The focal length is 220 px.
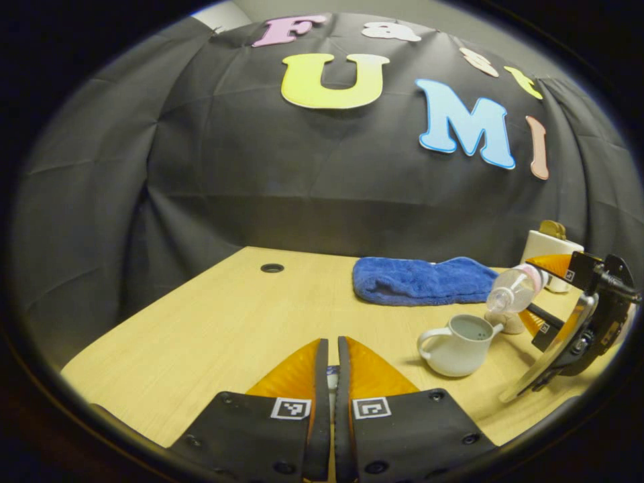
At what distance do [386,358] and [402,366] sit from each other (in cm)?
2.6

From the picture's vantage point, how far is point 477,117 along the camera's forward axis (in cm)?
46.1

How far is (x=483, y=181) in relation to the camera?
1.731 feet

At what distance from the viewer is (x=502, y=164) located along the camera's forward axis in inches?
19.32

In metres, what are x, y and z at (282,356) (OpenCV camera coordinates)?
(-0.051, 0.163, 0.230)

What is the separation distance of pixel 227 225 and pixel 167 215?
22.6cm

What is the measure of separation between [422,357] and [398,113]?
0.688 meters

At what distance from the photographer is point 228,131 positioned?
20.30 inches

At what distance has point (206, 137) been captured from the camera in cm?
51.5

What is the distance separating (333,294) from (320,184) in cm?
34.9

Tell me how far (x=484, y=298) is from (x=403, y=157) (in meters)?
0.474

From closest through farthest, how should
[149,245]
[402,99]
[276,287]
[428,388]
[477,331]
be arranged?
1. [428,388]
2. [477,331]
3. [276,287]
4. [402,99]
5. [149,245]

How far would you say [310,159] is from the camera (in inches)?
22.08

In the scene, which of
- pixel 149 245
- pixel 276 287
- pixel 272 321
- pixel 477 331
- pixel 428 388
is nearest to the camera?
pixel 428 388

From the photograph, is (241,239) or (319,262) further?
(241,239)

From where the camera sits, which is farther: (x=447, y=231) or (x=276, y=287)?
(x=447, y=231)

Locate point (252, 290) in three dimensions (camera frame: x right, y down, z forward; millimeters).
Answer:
(-137, 109, 397)

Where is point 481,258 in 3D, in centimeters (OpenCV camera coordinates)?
(55.0, 6.3, 58.9)

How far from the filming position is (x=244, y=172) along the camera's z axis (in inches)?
22.15

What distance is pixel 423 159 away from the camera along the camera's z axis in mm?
541

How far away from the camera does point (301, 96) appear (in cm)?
49.3

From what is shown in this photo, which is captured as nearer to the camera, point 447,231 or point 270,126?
point 270,126

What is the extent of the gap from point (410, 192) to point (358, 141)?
8.75 inches
